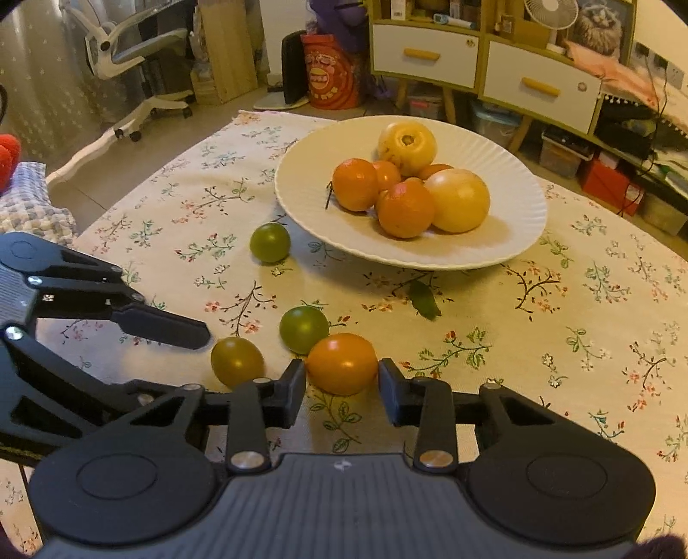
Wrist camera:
Question: distance camera the spot at pixel (519, 173)
Answer: Somewhere near 22.7 centimeters.

Question: Compare the depth of the olive fruit at pixel (237, 361) and the white plate at pixel (515, 181); which is closer to the camera?
Answer: It's the olive fruit.

Question: Distance of the spot at pixel (299, 36) from the lens?
Answer: Close to 97.9 centimeters.

Question: Pick the farther one: the orange fruit at pixel (342, 363) or the spot at pixel (204, 225).
Answer: I think the spot at pixel (204, 225).

Question: Looking at this photo, what's the depth of the spot at pixel (256, 53)?
Answer: The spot at pixel (256, 53) sits about 142.1 centimeters away.

Question: camera to the spot at pixel (87, 422) distance pls
Answer: About 7.2 centimeters from the camera.

